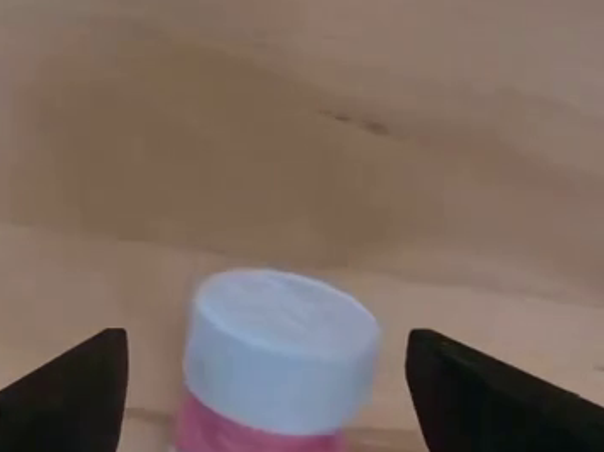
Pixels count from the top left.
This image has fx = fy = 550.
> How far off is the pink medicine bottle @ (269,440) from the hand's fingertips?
2.4 cm
